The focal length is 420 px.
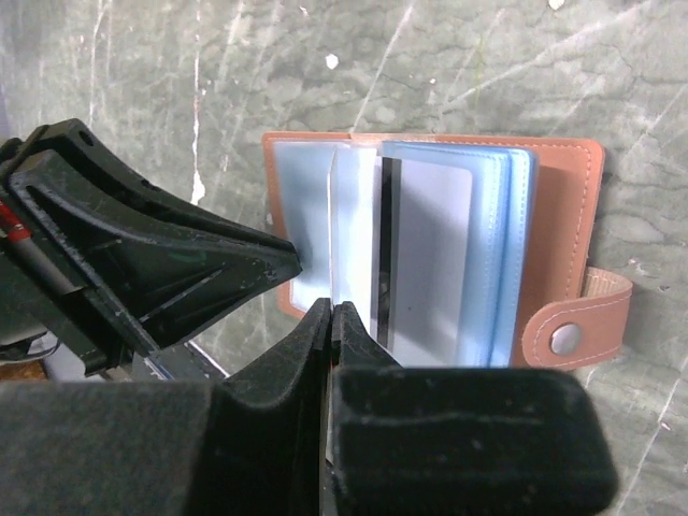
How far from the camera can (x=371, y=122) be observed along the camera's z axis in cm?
18.8

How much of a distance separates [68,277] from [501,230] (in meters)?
0.16

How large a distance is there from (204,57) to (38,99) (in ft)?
1.19

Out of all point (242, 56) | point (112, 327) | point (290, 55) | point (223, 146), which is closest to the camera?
point (112, 327)

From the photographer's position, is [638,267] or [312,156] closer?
[638,267]

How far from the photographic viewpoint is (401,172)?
16.0cm

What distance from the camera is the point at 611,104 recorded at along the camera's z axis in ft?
0.42

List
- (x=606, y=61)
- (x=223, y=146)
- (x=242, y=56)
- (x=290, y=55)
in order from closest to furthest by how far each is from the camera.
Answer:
(x=606, y=61) < (x=290, y=55) < (x=242, y=56) < (x=223, y=146)

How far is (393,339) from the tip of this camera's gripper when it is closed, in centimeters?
4.3

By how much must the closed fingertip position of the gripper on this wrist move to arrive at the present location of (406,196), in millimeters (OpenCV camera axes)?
(24, -39, 9)

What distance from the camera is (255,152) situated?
0.807ft

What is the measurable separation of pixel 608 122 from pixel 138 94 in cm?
32.5

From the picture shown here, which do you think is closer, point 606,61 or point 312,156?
point 606,61

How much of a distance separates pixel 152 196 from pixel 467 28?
0.15 meters

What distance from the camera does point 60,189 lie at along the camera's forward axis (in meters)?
0.15

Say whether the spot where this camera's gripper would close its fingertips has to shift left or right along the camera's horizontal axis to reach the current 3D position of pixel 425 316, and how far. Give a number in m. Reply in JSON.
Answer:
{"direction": "right", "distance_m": 0.031}

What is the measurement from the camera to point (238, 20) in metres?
0.23

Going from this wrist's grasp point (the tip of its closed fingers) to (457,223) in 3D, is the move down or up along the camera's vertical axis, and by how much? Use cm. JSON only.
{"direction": "up", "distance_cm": 2.7}

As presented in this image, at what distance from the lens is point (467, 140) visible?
0.16 meters

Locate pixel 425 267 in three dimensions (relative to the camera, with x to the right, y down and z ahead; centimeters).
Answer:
(2.7, 0.4, 15.7)

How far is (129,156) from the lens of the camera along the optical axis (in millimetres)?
358

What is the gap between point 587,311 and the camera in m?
0.12

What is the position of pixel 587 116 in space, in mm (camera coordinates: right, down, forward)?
(75, -44, 133)

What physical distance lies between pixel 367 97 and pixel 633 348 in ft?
0.46

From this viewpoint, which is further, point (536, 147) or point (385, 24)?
point (385, 24)

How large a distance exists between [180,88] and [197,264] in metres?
0.15

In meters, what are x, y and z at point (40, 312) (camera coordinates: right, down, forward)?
(-0.123, 0.023, 0.165)
